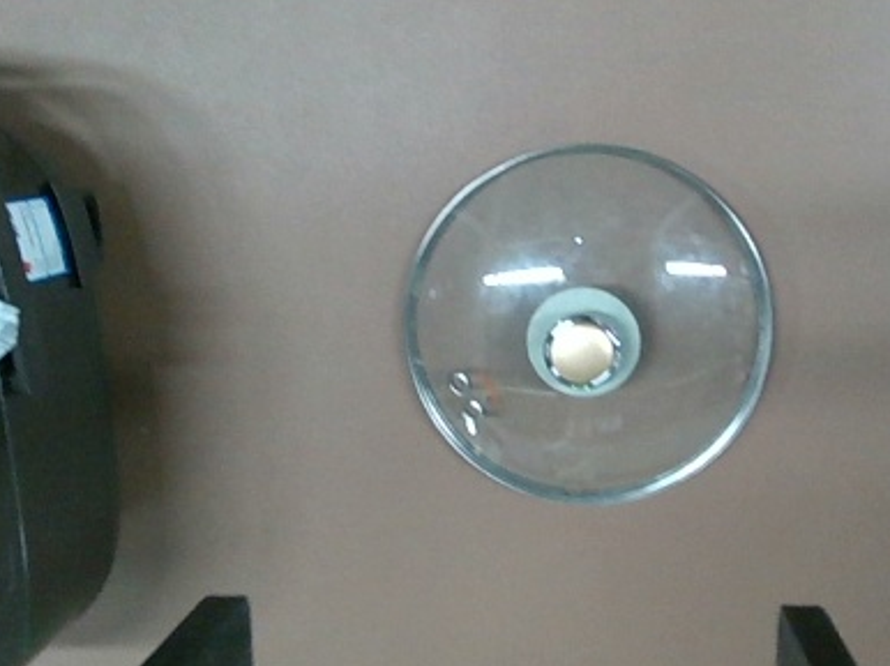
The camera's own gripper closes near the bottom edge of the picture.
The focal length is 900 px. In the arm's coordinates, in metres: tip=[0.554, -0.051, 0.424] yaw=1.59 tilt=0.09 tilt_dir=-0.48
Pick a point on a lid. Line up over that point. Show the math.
Lid: pixel (584, 351)
Spot straight below the gripper: (582, 317)
Offset right in the picture ≈ 0.002 m
Offset up in the picture ≈ -0.018 m
Picture right, in the arm's axes = (cos(yaw), sin(yaw)) = (cos(1.59), sin(1.59)) = (-0.019, 1.000)
Picture up, in the arm's axes = (-sin(yaw), cos(yaw)) = (-1.000, -0.019)
Move = offset right × picture right + offset up × picture up = 0.002 × (-0.019, 1.000) + (-0.018) × (-1.000, -0.019) = (0.018, 0.002) m
Goal = tip + move = (0.554, -0.051) + (0.018, 0.002) = (0.572, -0.049) m
Length of the move = √(0.018² + 0.002²) = 0.018 m
Lined up already (within 0.02 m)? 0.018 < 0.02, so yes
